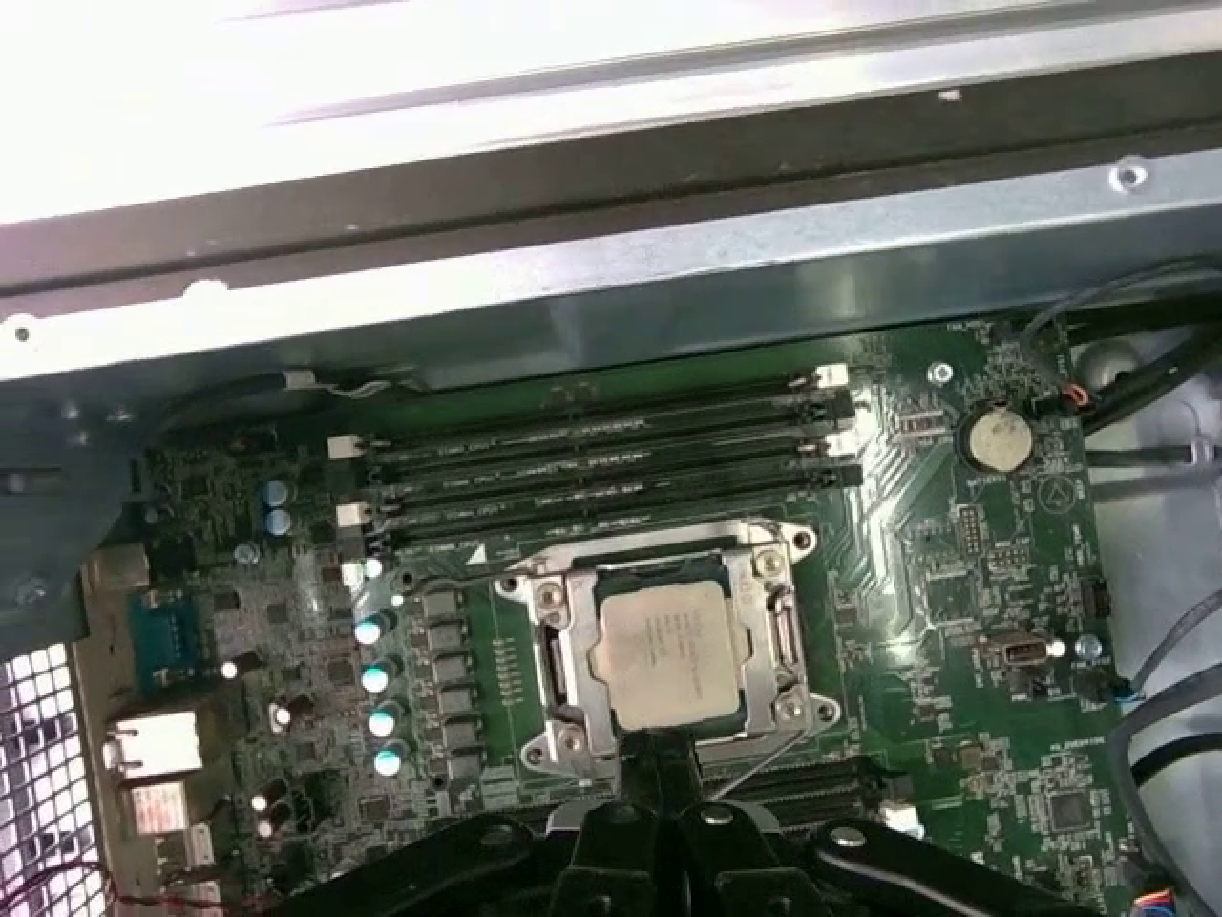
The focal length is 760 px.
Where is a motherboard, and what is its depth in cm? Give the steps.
Location: (812, 554)
Edges: (143, 693), (1107, 611)
Size in pixels = √((1107 − 143)² + (693 − 611)²) = 967 px
Physical size ≈ 30.2 cm
Depth = focal length × physical size / size in pixels = 760 × 30.2 / 967 = 23.7 cm
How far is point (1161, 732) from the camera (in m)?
0.252
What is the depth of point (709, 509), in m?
0.240
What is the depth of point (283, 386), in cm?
19.4
